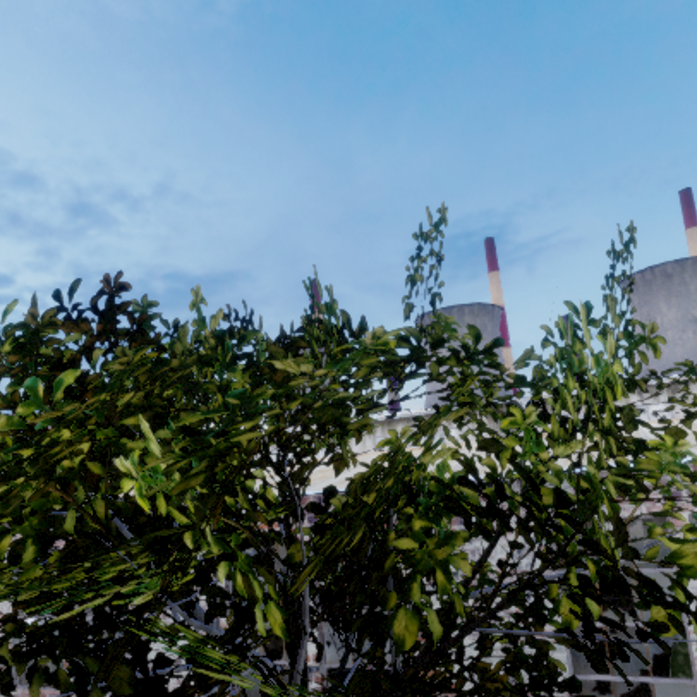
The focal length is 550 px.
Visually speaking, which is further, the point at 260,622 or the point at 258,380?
the point at 258,380

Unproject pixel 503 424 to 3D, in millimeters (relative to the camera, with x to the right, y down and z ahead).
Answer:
(1048, 529, 3603)

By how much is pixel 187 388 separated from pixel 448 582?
186cm

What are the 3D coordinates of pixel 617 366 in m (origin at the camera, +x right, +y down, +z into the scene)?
(1.07, 0.08, 2.13)

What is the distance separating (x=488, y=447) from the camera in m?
4.40

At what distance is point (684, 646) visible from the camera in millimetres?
8234

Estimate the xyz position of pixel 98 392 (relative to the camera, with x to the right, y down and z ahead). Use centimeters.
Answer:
(-112, 21, 254)

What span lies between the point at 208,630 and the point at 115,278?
2.60 meters

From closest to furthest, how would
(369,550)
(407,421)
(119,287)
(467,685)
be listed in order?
(119,287) < (369,550) < (467,685) < (407,421)

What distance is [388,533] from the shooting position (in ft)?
11.3

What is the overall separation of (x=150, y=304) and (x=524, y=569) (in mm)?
6706

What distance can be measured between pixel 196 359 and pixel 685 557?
2.76m

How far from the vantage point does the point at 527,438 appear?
3.62m

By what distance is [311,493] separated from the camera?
9.93 m

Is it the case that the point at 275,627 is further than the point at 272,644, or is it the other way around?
the point at 272,644

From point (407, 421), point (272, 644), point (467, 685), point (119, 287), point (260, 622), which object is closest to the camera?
point (260, 622)

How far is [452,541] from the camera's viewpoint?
10.3 ft

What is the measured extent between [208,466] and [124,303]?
1.98 meters

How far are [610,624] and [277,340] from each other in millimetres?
4099

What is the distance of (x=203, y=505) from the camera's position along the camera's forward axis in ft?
9.50

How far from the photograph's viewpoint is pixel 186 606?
411 centimetres

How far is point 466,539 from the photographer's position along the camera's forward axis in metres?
3.42

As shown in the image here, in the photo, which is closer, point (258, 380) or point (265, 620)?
point (258, 380)
